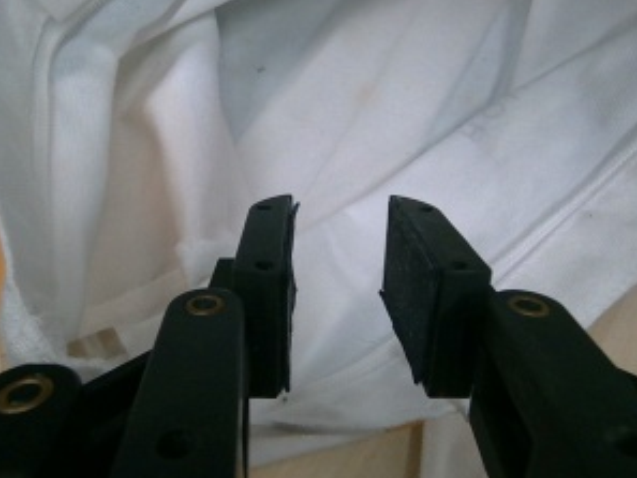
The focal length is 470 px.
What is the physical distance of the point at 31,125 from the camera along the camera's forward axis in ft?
0.413

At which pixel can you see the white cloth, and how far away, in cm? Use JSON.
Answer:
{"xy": [498, 108], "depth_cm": 19.0}

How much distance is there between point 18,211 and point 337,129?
130 mm

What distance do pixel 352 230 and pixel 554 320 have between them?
0.103m

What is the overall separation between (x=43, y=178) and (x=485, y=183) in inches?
5.85

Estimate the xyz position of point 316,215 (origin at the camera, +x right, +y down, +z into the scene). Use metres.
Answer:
(-0.001, -0.010, 0.191)

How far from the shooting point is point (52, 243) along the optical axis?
0.121 metres

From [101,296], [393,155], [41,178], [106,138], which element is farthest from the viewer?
[393,155]

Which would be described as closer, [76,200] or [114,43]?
[76,200]

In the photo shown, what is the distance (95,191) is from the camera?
13.9 centimetres

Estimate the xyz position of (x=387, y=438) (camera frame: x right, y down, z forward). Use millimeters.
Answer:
(25, 72, 169)

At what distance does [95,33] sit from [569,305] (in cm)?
18.7

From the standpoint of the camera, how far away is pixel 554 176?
0.572ft

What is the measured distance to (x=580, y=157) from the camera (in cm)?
17.2

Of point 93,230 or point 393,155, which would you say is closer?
point 93,230

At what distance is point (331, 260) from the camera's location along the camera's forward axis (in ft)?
0.530

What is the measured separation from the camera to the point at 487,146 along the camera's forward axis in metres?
0.184

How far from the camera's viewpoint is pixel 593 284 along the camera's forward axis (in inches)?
6.50
